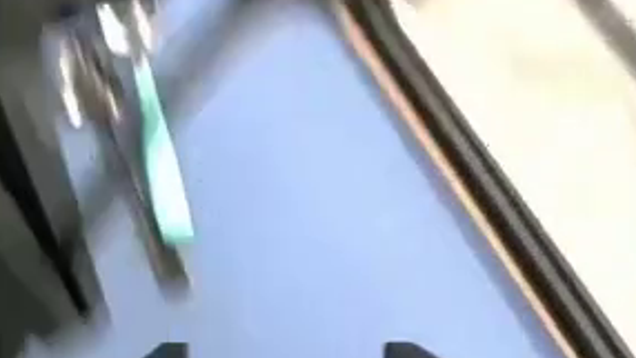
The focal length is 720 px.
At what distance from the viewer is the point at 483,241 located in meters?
0.445

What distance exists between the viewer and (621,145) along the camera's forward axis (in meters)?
1.569

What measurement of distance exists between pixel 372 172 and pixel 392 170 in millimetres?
13

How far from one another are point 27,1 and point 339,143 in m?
0.321

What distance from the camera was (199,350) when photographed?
0.379m

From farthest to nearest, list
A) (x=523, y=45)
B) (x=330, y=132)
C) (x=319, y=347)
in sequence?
(x=523, y=45) → (x=330, y=132) → (x=319, y=347)

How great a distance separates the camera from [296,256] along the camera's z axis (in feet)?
1.374

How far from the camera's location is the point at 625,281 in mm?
1396

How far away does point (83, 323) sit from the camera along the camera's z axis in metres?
0.141

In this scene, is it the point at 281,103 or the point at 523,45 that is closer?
the point at 281,103

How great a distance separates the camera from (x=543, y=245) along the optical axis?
434 mm

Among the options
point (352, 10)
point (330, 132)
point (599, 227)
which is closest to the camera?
point (330, 132)

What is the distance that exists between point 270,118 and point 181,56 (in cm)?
7.3

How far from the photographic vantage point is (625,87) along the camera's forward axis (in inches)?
65.24

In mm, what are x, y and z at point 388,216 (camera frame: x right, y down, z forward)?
(41, 23, 442)

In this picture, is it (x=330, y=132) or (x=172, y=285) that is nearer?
(x=172, y=285)

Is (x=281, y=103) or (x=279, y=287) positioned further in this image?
(x=281, y=103)

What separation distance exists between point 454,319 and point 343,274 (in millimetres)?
67

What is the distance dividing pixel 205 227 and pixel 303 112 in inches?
4.13

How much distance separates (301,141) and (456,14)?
1.301 m

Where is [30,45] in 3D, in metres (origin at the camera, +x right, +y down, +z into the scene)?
(-0.061, -0.028, 0.151)

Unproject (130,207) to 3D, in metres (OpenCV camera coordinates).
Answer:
(-0.110, 0.017, 0.417)

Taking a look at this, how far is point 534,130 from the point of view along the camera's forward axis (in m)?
1.549
